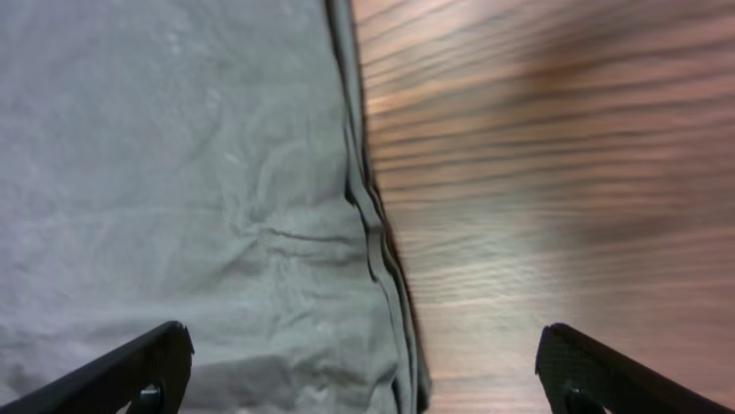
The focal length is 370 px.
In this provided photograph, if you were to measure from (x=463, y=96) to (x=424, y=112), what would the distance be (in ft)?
0.06

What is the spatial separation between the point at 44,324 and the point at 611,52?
47.1 cm

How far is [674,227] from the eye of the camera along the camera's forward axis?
14.6 cm

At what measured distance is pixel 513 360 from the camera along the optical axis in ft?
0.66

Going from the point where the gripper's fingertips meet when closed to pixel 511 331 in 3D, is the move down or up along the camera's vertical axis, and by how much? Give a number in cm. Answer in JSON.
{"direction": "down", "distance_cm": 3.1}

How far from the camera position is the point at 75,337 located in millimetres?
335

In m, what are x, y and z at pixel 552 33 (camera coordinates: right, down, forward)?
(0.067, -0.061, 0.132)

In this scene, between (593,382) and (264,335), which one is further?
(264,335)

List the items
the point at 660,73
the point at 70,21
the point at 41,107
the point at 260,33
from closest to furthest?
the point at 660,73 → the point at 260,33 → the point at 70,21 → the point at 41,107

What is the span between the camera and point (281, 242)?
0.711 ft

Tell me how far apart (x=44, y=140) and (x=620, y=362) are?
0.32 meters

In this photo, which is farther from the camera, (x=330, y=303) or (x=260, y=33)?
(x=330, y=303)

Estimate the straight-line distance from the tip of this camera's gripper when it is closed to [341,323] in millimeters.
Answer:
141

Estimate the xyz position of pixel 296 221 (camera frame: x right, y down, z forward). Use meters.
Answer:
(-0.037, 0.009, 0.206)

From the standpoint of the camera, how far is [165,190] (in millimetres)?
229

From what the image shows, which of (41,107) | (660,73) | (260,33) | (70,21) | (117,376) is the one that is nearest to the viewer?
(117,376)

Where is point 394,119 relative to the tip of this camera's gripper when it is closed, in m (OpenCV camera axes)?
(0.013, -0.073, 0.069)

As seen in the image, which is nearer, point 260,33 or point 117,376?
point 117,376

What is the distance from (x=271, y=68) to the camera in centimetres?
17.2

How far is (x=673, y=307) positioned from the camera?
16.0 centimetres

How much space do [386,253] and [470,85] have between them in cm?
9.3

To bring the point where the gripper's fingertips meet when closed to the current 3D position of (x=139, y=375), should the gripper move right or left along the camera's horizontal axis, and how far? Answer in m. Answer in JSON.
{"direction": "left", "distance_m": 0.045}

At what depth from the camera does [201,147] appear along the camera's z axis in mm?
206

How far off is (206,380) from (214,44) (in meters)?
0.24

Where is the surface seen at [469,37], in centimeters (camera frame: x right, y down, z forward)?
(4.0, -6.4, 14.1)

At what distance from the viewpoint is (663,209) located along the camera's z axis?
14.5 centimetres

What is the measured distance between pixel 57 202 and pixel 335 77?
245 mm
